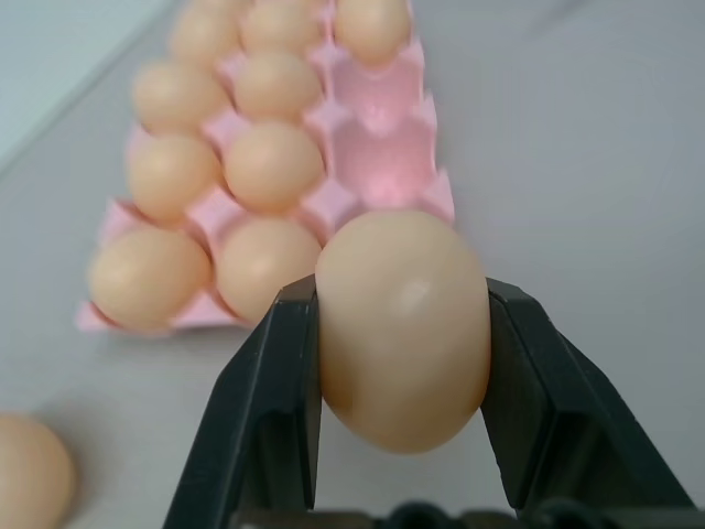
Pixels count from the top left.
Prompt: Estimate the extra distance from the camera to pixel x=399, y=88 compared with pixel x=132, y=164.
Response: 4.4cm.

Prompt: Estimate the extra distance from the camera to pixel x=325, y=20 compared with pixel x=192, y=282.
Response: 7.8cm.

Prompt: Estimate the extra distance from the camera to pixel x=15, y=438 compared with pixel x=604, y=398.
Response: 6.3cm.

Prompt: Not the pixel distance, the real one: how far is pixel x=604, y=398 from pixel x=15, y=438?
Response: 15.7cm.

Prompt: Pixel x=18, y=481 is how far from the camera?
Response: 12.4cm.

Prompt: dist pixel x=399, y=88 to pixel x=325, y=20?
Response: 6.1cm.

